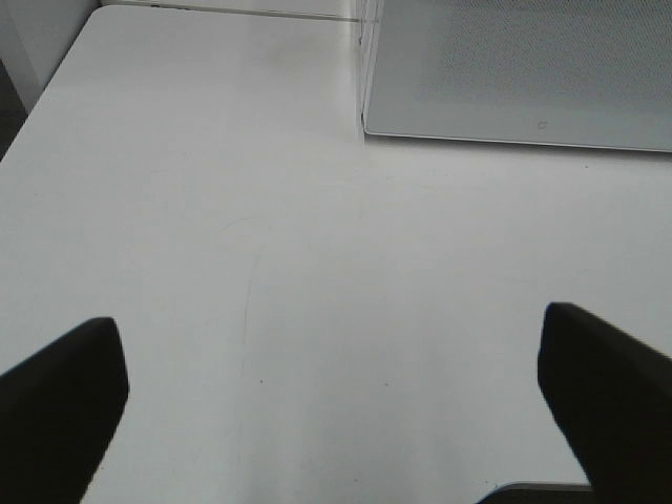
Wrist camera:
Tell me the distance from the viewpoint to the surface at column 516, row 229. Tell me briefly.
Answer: The estimated depth of the surface at column 516, row 229 from the camera is 47.9 centimeters.
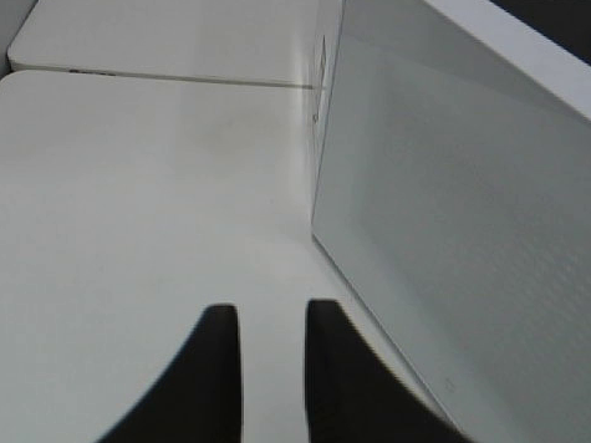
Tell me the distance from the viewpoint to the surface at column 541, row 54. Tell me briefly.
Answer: The estimated depth of the surface at column 541, row 54 from the camera is 28.6 centimeters.
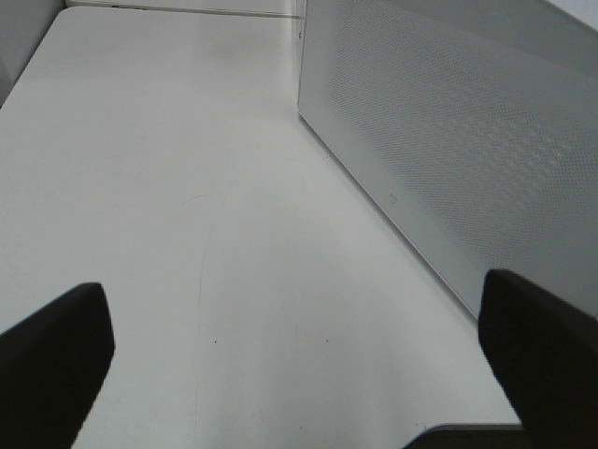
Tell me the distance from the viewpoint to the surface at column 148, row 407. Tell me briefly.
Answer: The estimated depth of the surface at column 148, row 407 from the camera is 33.8 centimeters.
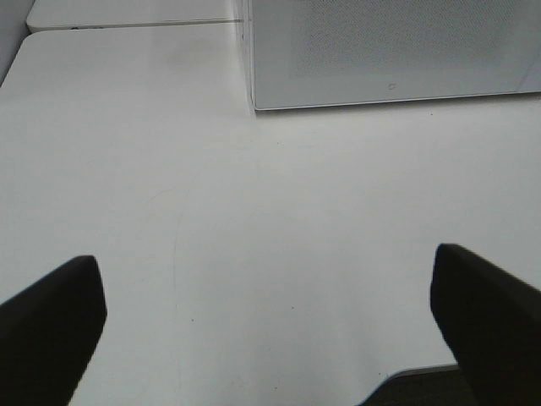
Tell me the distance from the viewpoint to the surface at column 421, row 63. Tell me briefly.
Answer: The estimated depth of the surface at column 421, row 63 from the camera is 51.3 centimeters.
